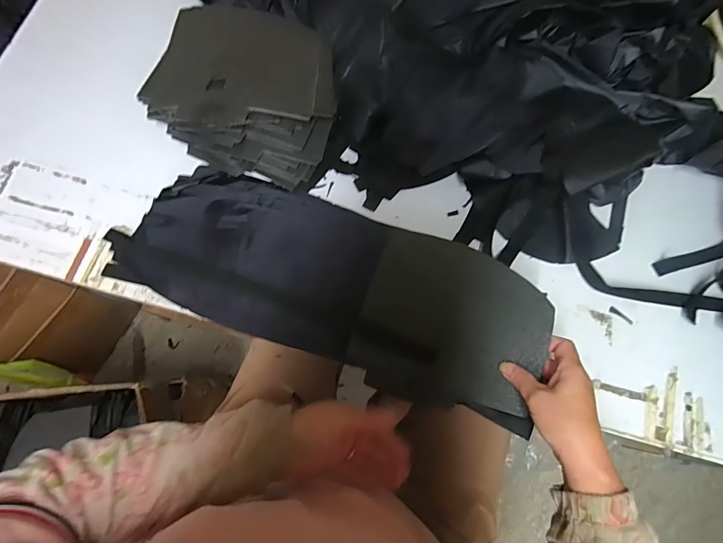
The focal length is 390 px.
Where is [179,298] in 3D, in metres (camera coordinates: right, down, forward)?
(-0.238, 0.035, 0.512)

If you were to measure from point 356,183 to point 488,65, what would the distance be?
9.84 inches

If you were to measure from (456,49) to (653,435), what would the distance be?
58.4cm

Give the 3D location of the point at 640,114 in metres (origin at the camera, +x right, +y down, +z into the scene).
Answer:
(0.400, -0.225, 0.563)

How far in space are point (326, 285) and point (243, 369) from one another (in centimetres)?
18.9

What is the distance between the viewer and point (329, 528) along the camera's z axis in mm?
310

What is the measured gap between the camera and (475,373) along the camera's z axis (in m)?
0.458

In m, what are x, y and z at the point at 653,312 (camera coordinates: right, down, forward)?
(0.394, 0.055, 0.529)

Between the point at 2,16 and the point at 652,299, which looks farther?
the point at 2,16

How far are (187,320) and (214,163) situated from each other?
803 mm

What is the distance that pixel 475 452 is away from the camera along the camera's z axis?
0.526m

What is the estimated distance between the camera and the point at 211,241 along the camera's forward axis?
537 millimetres

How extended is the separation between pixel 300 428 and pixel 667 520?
51.40 inches

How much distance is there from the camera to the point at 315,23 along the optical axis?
580mm

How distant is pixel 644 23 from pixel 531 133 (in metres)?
0.206

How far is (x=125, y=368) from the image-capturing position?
1.199 metres

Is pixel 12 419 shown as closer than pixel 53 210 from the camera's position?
No

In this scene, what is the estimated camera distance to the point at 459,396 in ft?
1.515

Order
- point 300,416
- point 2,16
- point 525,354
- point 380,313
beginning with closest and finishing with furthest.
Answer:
point 300,416, point 525,354, point 380,313, point 2,16

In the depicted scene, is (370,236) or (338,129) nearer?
(370,236)

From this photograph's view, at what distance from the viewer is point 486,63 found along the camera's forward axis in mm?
559

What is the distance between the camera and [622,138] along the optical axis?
0.549 meters

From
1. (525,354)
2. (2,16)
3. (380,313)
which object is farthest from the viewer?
(2,16)
